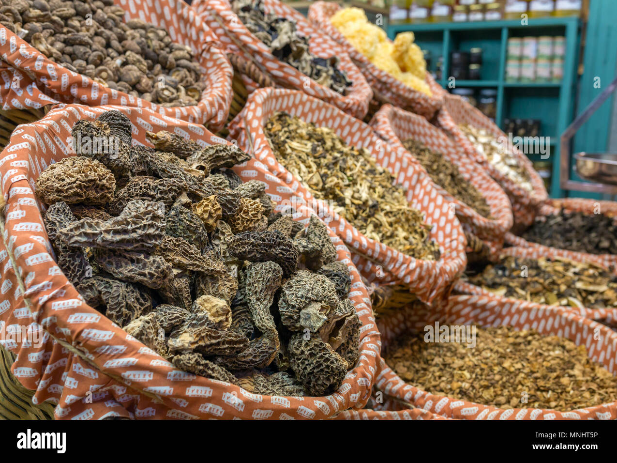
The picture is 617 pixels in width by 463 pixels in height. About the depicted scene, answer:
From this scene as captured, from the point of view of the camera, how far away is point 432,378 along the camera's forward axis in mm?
1504

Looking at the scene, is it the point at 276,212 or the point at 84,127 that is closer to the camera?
the point at 84,127

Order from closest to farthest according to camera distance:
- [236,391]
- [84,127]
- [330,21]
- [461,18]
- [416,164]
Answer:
[236,391] → [84,127] → [416,164] → [330,21] → [461,18]

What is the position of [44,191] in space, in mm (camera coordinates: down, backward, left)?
(-69, -873, 453)

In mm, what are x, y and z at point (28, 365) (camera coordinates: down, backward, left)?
(202, -763, 421)

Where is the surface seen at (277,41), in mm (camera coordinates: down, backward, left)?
(-720, -1932, 119)

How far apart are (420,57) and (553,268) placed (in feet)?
4.63

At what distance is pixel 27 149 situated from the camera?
897 mm

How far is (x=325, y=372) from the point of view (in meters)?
0.88

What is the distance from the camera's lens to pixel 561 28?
4.46 meters

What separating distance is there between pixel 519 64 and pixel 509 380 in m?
3.87

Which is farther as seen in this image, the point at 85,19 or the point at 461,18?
the point at 461,18

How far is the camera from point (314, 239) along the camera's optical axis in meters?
1.18

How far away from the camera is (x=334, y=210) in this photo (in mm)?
1568

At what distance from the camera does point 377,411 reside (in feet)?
3.94

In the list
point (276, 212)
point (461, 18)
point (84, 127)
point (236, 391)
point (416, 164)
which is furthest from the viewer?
point (461, 18)

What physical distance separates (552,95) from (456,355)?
4.03m

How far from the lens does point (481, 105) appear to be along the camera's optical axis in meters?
4.86

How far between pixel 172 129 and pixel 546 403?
1270 mm

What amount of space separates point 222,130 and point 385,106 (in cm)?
93

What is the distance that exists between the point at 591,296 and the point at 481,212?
565 millimetres

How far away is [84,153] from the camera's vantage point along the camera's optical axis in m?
1.02

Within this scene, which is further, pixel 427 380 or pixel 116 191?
pixel 427 380
